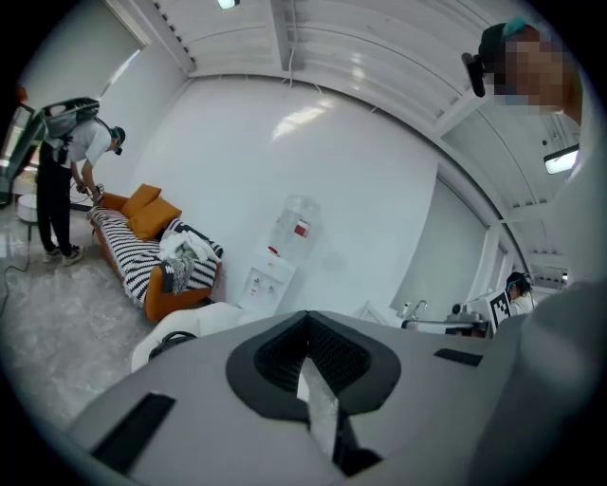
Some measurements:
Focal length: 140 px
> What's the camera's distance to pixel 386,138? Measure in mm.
About 1196 mm.
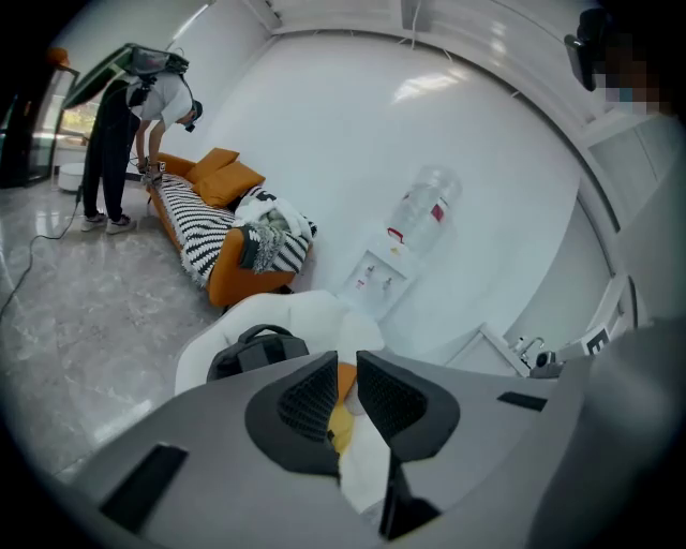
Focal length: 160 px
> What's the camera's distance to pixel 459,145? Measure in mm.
About 800 mm.
